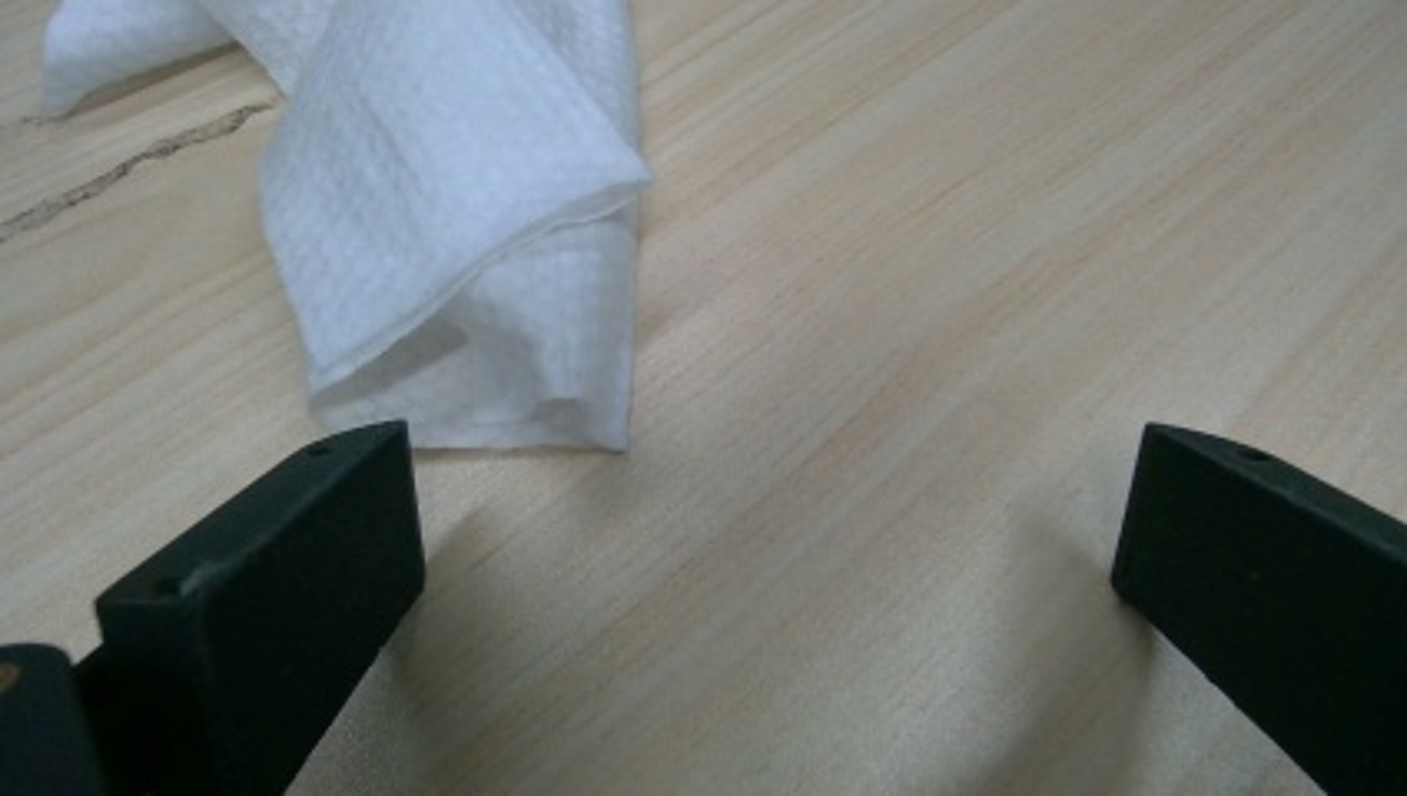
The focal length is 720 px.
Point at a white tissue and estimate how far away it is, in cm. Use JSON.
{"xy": [452, 174], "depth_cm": 9.5}
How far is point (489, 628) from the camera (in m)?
0.092
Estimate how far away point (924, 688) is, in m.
0.089
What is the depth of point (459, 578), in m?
0.095
